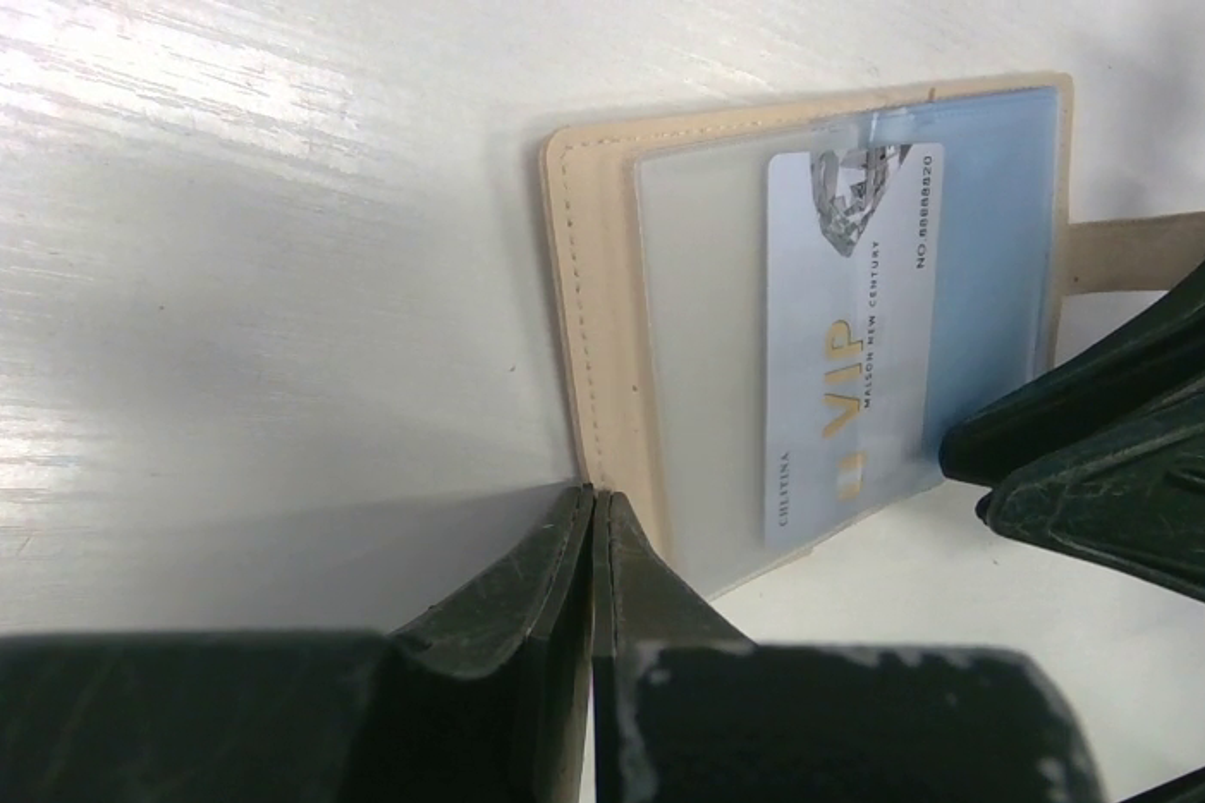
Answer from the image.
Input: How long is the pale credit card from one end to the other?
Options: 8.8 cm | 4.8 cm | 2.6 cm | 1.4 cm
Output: 8.8 cm
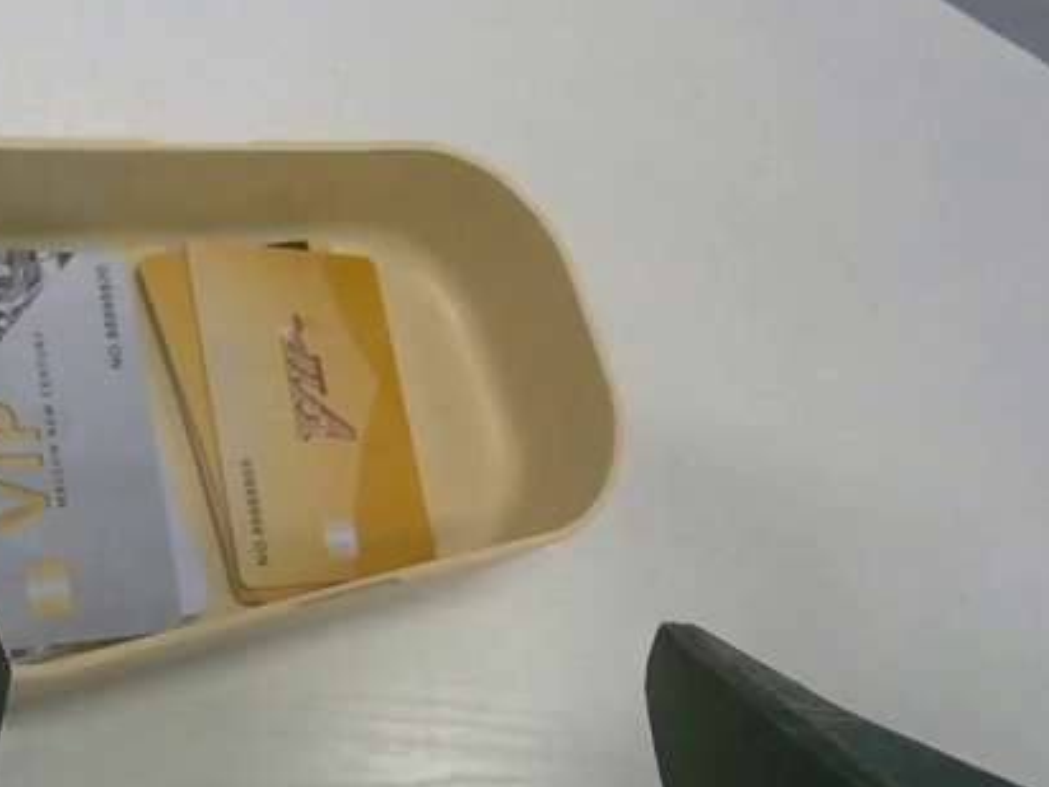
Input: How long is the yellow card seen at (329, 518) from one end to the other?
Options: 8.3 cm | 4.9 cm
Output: 8.3 cm
